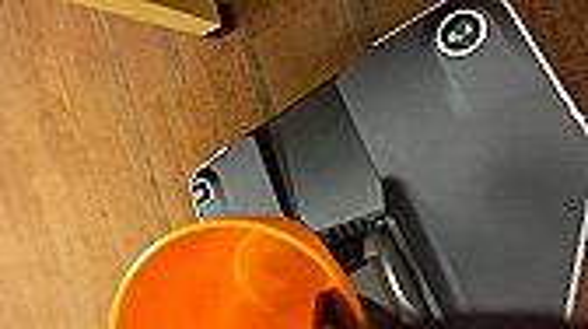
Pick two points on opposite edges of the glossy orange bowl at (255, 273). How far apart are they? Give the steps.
Actual size ≈ 8.8 cm
Endpoints: (127, 273), (344, 273)
Size in pixels = 344 - 127 = 217 px
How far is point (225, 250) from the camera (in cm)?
15.8
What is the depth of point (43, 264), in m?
1.855
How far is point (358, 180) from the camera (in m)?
0.510
